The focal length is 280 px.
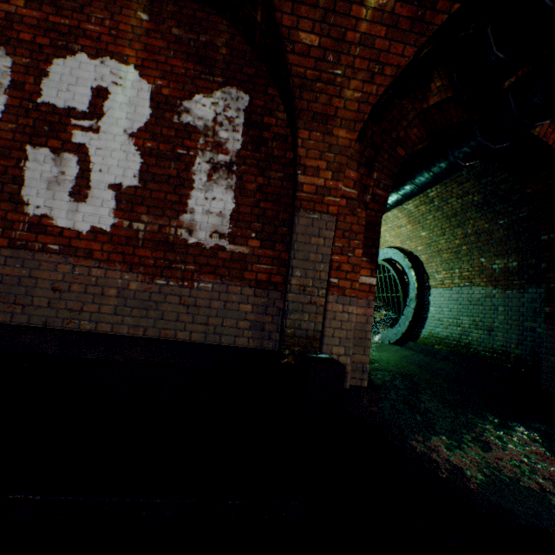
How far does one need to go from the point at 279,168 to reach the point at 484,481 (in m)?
3.59

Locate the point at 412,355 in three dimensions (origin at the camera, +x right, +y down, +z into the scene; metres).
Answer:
(3.87, 2.25, 7.96)

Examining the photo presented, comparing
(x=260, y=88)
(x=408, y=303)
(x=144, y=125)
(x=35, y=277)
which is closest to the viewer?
(x=35, y=277)

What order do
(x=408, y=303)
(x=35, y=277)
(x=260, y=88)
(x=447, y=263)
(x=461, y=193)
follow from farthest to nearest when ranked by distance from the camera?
(x=408, y=303)
(x=447, y=263)
(x=461, y=193)
(x=260, y=88)
(x=35, y=277)

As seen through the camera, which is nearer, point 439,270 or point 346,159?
point 346,159

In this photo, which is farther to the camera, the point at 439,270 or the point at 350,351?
the point at 439,270

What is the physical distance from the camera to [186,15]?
322 cm

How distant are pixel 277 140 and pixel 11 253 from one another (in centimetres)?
304

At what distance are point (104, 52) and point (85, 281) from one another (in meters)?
2.53

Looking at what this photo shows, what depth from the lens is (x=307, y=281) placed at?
300 centimetres

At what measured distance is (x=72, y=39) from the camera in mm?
3020

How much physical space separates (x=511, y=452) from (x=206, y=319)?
154 inches

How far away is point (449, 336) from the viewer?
23.6 feet

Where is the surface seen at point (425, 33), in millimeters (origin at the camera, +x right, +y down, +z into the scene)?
(1454, -2400, 2729)

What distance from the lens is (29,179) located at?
2863mm

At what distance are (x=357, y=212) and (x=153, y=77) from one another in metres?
2.77

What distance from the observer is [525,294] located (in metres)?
5.42

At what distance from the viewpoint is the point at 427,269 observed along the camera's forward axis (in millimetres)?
8305

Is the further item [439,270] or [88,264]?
[439,270]

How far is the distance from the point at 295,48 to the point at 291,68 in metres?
0.16

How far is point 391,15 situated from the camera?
2643mm

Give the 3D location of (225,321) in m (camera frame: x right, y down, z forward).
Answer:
(-0.56, 0.48, 3.04)

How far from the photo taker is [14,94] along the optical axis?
2.90 metres
